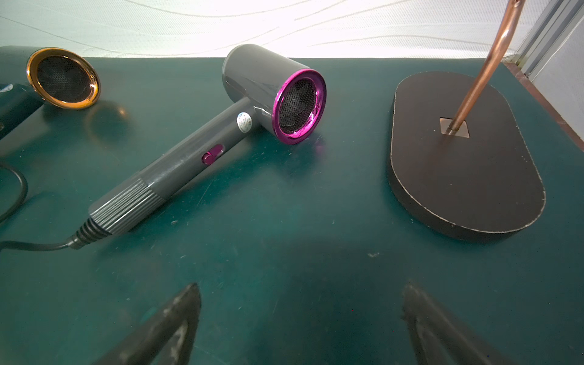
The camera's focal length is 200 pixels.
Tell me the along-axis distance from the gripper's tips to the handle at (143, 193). The handle at (143, 193): 8.9 centimeters.
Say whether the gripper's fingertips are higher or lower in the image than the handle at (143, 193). The gripper's fingertips are lower in the image.
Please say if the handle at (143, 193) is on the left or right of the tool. Easy: left.
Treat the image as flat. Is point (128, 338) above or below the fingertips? In the image, point (128, 338) is below the fingertips.
